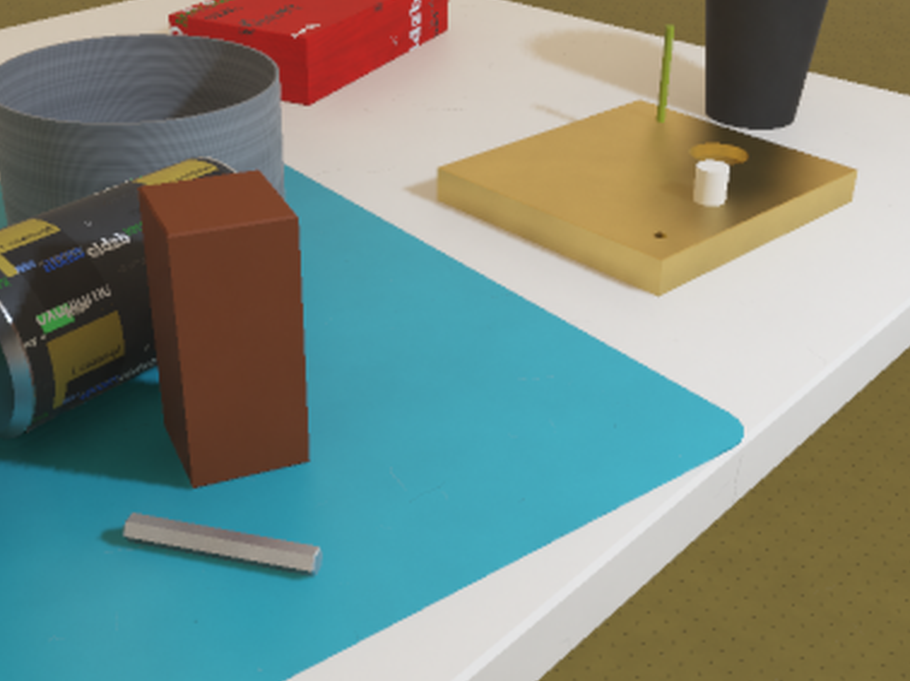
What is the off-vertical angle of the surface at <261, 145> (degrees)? 0
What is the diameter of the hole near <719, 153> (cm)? 2.9
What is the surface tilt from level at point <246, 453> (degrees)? 90
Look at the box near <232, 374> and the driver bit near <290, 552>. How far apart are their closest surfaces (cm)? 2.3
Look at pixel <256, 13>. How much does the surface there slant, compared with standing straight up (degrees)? 90
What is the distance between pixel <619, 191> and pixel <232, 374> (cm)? 26.0
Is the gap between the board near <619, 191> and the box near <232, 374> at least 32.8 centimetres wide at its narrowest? Nope
